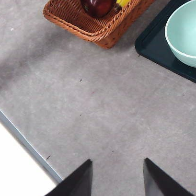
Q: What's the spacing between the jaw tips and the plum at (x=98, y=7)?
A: Estimated at 403 millimeters.
